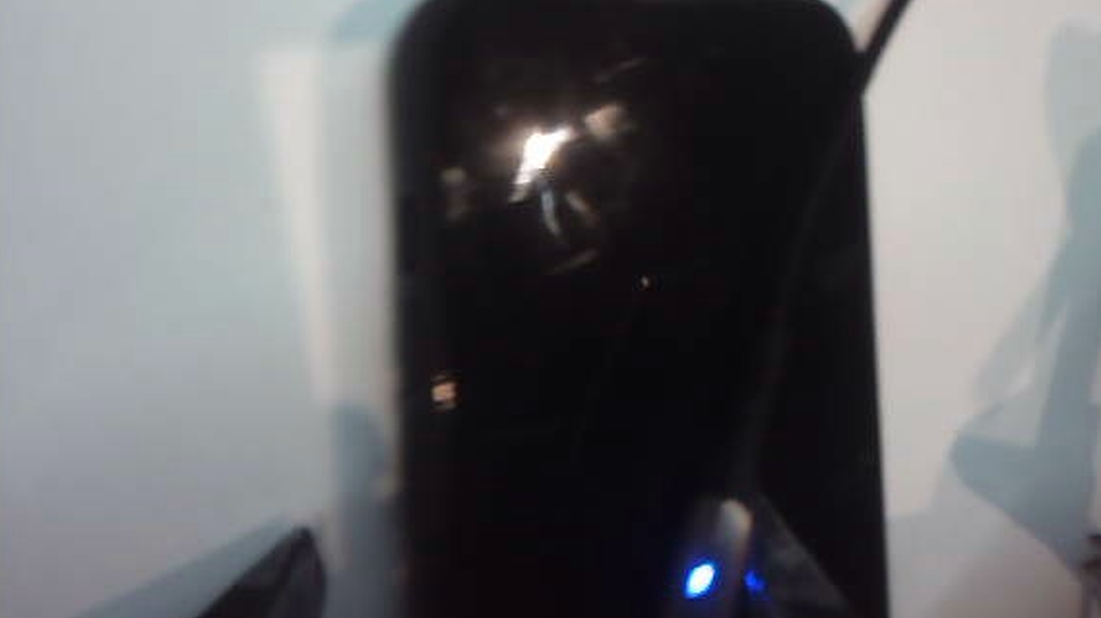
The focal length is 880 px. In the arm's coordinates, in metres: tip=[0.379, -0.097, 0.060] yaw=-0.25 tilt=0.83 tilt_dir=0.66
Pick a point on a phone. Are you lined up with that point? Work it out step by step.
Phone: pixel (621, 278)
Where the gripper would land if lowered vertically: (478, 525)
Error right in the picture: about 0.018 m
Error up in the picture: about 0.030 m
Picture right, in the arm's axes = (cos(yaw), sin(yaw)) = (cos(-0.25), sin(-0.25)) = (0.969, -0.247)
Picture up, in the arm's axes = (-sin(yaw), cos(yaw)) = (0.247, 0.969)
Move = error right * picture right + error up * picture up = 0.018 * (0.969, -0.247) + 0.030 * (0.247, 0.969) = (0.025, 0.025) m
Goal = tip + move = (0.379, -0.097) + (0.025, 0.025) = (0.404, -0.072) m
Length of the move = sqrt(0.025^2 + 0.025^2) = 0.035 m
Lined up (within 0.02 m)? 0.035 >= 0.02, so no
